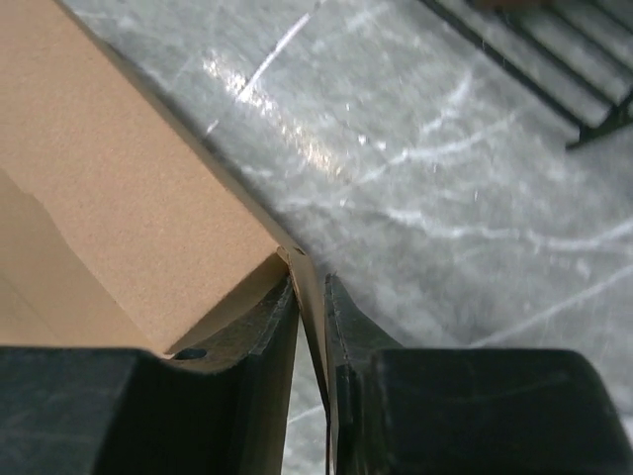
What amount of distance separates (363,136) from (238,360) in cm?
16.6

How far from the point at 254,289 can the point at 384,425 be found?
10.5 cm

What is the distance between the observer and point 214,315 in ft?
0.41

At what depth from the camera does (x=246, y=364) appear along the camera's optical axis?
66 mm

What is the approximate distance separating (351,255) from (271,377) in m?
0.13

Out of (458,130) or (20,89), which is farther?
(458,130)

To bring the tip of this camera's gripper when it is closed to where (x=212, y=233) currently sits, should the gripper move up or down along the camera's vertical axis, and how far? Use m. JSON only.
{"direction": "up", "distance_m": 0.019}

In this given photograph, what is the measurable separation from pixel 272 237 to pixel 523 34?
6.62 inches

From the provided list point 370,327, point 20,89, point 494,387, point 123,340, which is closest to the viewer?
point 494,387

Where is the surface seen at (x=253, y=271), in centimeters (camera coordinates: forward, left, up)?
(12.5, 2.3, -1.2)

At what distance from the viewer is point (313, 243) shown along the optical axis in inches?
8.41

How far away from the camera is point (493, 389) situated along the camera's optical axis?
32 millimetres

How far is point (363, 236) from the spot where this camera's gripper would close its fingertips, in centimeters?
6.9

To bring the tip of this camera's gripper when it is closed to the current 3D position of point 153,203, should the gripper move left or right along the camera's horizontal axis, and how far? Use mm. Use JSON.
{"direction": "left", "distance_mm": 53}

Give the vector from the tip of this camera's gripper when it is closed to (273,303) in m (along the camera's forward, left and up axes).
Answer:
(-0.039, 0.009, -0.001)

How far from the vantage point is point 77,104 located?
140 millimetres

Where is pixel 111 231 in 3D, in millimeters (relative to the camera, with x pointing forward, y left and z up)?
(131, 72, 1)

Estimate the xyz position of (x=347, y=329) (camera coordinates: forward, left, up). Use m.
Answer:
(0.091, -0.006, -0.022)

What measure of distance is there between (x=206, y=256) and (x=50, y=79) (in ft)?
0.30

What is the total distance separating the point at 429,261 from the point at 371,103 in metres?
0.09

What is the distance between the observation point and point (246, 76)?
0.712 feet

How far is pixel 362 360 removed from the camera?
0.231ft

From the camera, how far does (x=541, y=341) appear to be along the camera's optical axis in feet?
0.66

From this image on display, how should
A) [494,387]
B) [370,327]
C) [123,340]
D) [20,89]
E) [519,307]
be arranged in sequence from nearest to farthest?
[494,387]
[370,327]
[20,89]
[519,307]
[123,340]

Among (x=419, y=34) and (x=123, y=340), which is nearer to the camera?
(x=419, y=34)

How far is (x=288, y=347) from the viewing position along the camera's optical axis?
113 mm

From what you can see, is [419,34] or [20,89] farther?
[419,34]
